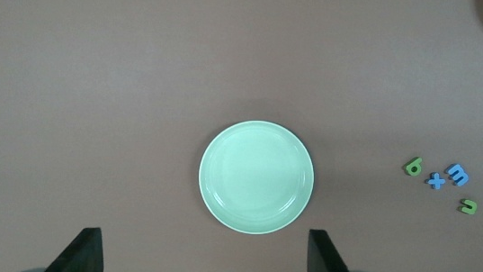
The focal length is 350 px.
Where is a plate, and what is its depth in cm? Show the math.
Position in the image: (256, 171)
Edges: (216, 137), (296, 217)
Size in pixels = sqrt((296 - 216)^2 + (217 - 137)^2) = 113 px
True size ≈ 19.9 cm
Distance from the camera = focal length * true size / size in pixels = 350 * 19.9 / 113 = 61.6 cm
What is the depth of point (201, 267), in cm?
63.8
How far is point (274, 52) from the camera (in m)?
0.623
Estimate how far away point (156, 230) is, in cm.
63.7
